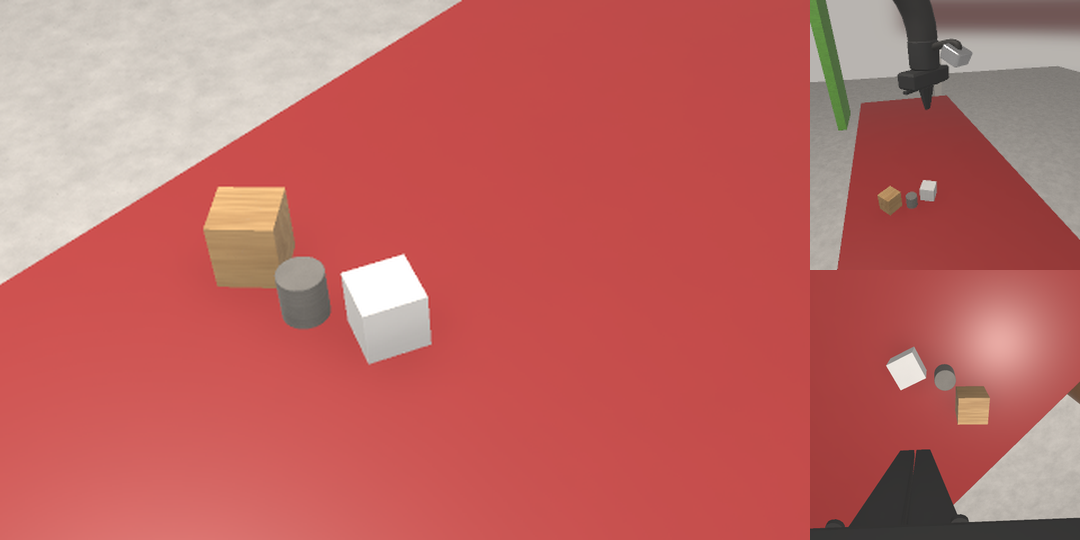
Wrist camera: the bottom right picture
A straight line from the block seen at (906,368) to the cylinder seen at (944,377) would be 0.057 meters long.
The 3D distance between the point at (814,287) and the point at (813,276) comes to 0.014 meters.
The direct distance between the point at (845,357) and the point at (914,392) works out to 0.120 meters.
